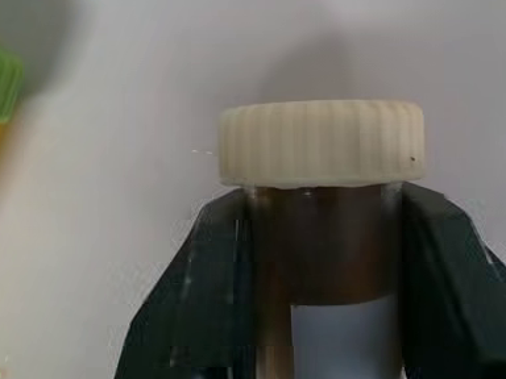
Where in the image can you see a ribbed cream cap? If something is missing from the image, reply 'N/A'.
x=322, y=141
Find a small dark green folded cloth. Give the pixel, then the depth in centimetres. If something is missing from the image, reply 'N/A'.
N/A
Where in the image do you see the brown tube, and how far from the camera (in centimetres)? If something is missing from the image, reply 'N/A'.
x=328, y=277, 7.9 cm
